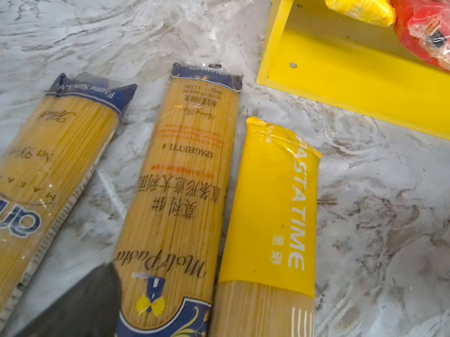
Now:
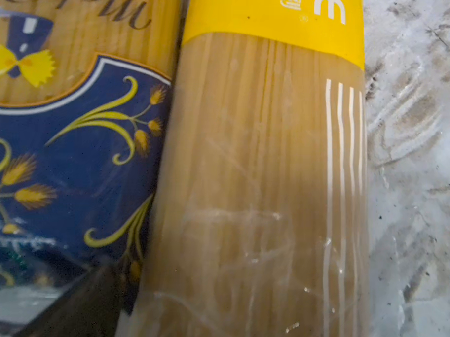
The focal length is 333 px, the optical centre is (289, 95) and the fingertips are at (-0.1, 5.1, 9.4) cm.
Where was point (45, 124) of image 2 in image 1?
out of view
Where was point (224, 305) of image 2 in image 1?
out of view
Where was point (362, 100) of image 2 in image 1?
[313, 315]
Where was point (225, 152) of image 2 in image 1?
out of view
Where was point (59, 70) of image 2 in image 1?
[167, 307]
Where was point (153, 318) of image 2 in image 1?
out of view
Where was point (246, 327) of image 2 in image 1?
out of view
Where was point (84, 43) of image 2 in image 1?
[177, 290]
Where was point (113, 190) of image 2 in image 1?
out of view
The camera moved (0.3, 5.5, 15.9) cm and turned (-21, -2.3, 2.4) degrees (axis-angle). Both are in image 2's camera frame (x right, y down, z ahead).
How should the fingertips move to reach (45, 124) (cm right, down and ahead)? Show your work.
Same point in image 1: out of view, so can't triangulate
Depth by eye ≈ 10.0 cm
Right of the camera = (x - centre x) * depth / focal length = (45 - 289) * 10.0 / 333 = -7.3 cm
Down from the camera = (y - centre y) * depth / focal length = (124 - 95) * 10.0 / 333 = 0.9 cm
From the fingertips = (right, down, depth) - fingertips = (-7.3, 0.9, 10.0) - (-0.1, 5.1, 9.4) = (-7.2, -4.2, 0.6) cm
Between the fingers? no
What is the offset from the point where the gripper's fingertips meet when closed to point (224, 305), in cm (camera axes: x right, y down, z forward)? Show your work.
Same point in image 1: out of view, so can't triangulate
Depth by eye ≈ 9.4 cm
Right of the camera ≈ -1.8 cm
Down from the camera ≈ 5.5 cm
From the fingertips = (right, down, depth) - fingertips = (-1.8, 5.5, 9.4) - (-0.1, 5.1, 9.4) = (-1.7, 0.4, 0.0) cm
Between the fingers? yes
